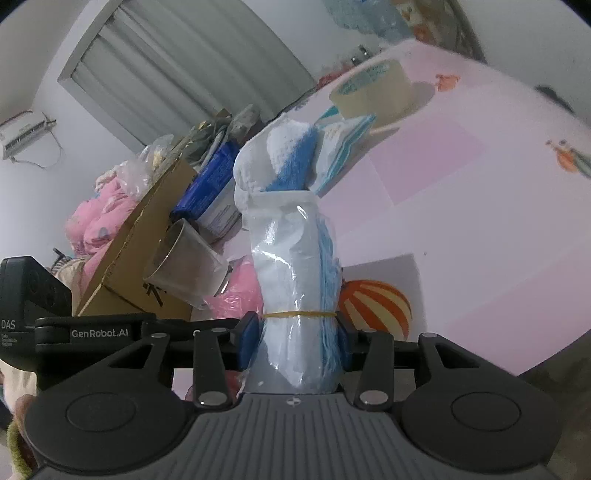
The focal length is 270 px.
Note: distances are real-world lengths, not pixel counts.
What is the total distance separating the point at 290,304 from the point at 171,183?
352mm

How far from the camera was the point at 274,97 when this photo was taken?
2.61 metres

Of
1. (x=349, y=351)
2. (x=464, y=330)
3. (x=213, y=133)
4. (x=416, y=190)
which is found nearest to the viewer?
(x=349, y=351)

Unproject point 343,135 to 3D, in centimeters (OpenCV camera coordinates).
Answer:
(5.0, -11.7, 25.7)

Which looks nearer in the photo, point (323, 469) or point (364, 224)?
point (323, 469)

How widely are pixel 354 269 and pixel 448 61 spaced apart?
1.126ft

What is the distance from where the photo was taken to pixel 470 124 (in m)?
0.19

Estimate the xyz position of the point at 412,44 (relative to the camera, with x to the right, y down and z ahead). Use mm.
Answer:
(239, -419, 398)

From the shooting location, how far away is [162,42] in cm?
202.4

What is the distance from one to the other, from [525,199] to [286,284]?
151mm

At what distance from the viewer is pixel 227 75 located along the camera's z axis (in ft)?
7.86

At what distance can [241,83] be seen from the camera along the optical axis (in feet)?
8.10

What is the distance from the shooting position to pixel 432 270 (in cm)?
14.6

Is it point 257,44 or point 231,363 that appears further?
point 257,44

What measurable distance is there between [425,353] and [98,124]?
3.40 metres

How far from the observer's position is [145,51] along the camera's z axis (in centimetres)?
205.5

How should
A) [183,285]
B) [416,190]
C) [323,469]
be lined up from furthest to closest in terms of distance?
[183,285], [416,190], [323,469]

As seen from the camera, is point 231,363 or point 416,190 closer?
point 231,363

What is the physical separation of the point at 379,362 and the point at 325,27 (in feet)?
9.27

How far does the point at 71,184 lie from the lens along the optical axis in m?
2.18

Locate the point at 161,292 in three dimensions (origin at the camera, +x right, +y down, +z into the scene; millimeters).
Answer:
(-150, 46, 284)

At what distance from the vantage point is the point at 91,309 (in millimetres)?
227

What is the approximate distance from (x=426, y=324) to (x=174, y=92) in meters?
3.25
